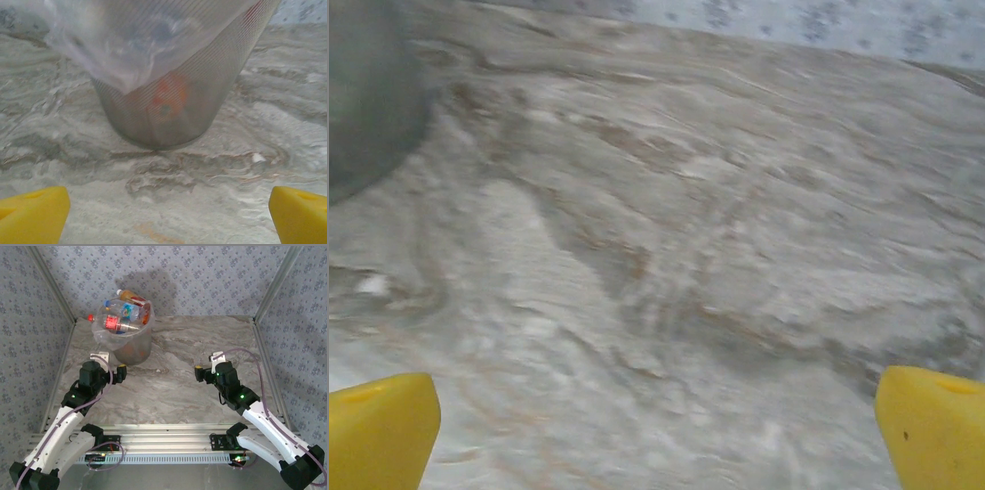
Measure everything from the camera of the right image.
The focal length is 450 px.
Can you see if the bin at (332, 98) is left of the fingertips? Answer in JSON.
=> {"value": true}
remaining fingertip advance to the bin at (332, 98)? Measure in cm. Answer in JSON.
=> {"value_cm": 26.3}
